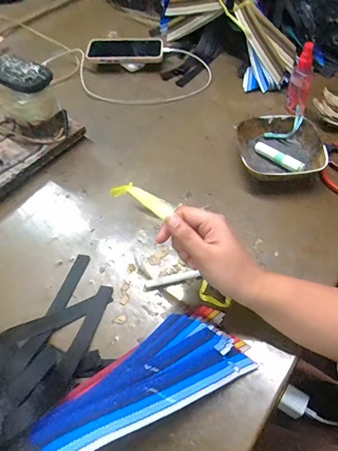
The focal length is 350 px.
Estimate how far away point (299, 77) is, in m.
0.575
